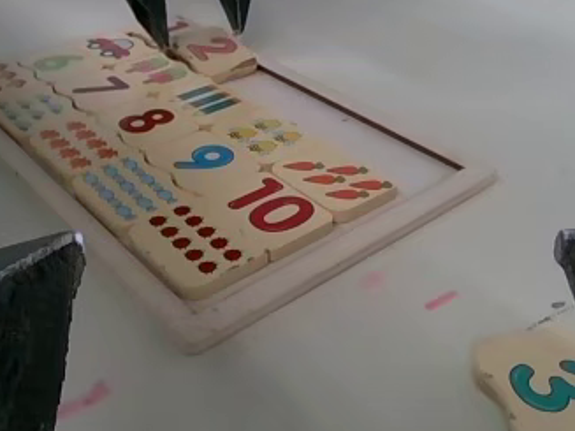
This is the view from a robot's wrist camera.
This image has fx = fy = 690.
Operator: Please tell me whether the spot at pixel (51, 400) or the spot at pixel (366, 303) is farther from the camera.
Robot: spot at pixel (366, 303)
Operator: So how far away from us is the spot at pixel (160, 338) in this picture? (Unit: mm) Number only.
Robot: 175
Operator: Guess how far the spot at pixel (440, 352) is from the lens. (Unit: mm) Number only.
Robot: 174
